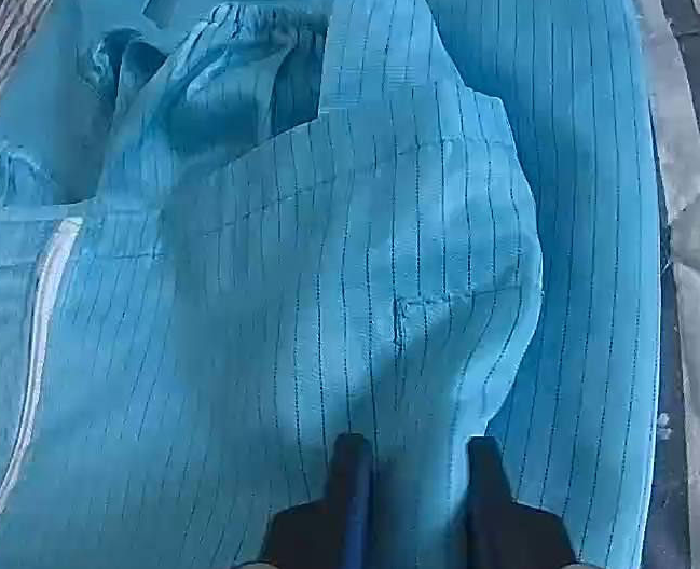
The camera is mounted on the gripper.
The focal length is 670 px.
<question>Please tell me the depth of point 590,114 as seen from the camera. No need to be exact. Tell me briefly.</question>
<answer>Point 590,114 lies at roughly 0.16 m from the camera.</answer>
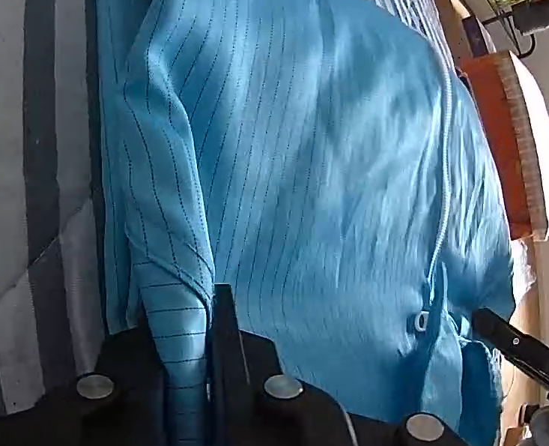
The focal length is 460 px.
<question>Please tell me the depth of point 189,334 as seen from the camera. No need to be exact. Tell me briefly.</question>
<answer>Point 189,334 lies at roughly 0.09 m from the camera.</answer>
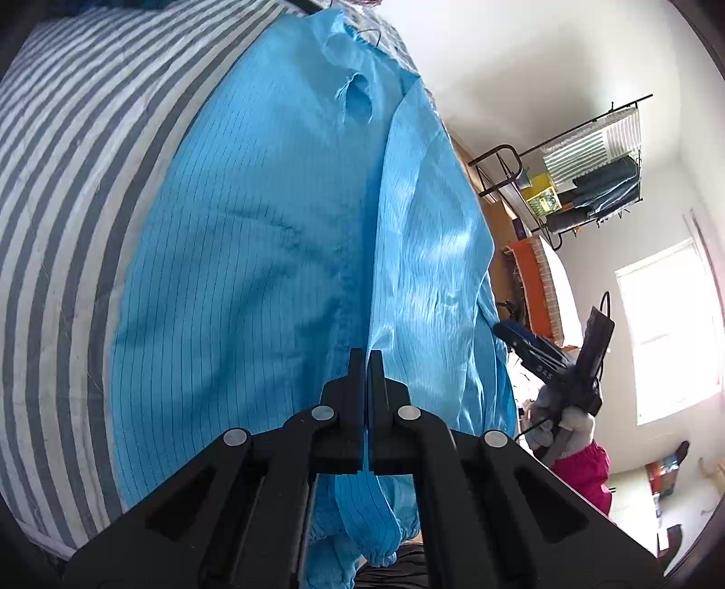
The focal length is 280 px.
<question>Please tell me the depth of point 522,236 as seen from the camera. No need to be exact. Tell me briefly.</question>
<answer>Point 522,236 lies at roughly 1.95 m from the camera.</answer>
